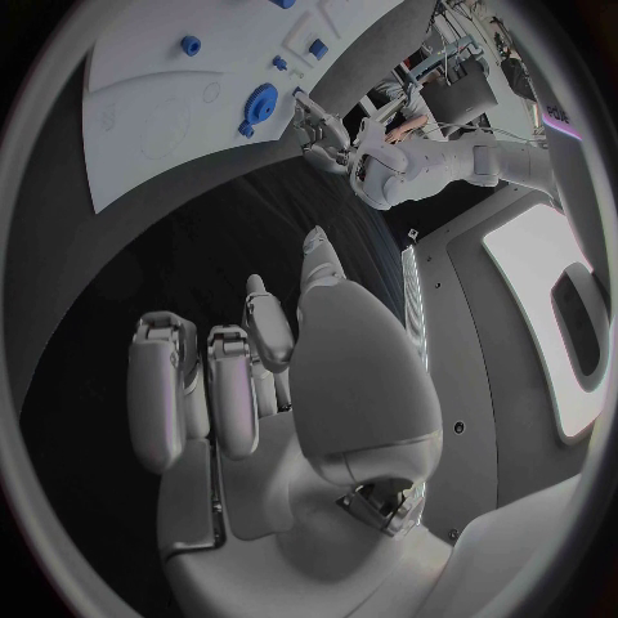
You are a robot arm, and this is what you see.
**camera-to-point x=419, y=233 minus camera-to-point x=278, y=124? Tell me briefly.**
252 cm behind.

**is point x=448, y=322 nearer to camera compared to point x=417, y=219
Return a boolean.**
true

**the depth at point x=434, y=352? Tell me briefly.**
Approximately 145 cm.

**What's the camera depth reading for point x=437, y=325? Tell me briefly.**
Around 160 cm.

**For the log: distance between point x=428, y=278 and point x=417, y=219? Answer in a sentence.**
That's roughly 118 cm.

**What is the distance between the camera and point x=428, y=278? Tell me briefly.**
Roughly 214 cm from the viewpoint.

